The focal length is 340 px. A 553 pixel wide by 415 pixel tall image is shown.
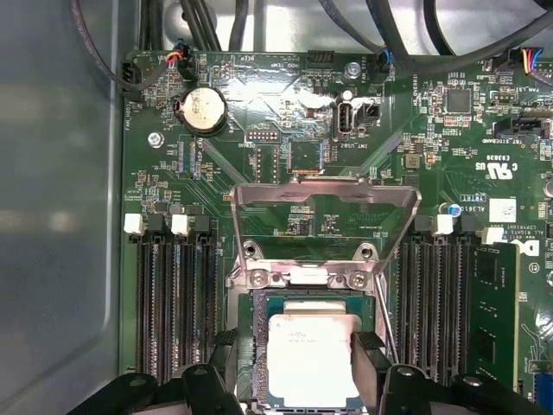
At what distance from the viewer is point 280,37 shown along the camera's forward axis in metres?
0.181

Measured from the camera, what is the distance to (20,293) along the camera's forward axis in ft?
0.340

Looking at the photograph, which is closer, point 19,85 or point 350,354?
point 19,85

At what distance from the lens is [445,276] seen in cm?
16.1

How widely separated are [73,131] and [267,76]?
8.9 centimetres

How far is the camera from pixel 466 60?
160 mm

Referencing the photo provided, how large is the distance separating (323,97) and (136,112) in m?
0.092

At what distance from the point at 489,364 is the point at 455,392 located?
0.062 metres

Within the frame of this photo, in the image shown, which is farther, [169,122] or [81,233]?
[169,122]

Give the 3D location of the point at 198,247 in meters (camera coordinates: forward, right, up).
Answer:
(0.163, -0.037, -0.017)

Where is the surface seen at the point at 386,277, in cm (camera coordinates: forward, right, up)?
(16.5, 5.3, -3.2)

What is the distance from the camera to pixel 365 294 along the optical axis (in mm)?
163

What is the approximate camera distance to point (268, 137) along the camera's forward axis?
166 millimetres

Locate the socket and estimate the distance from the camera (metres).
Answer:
(260, 346), 0.163 metres

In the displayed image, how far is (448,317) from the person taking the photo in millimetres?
162

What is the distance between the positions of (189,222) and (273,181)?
1.74 inches

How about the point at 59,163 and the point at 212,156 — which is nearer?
the point at 59,163

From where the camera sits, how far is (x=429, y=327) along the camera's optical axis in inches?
6.40
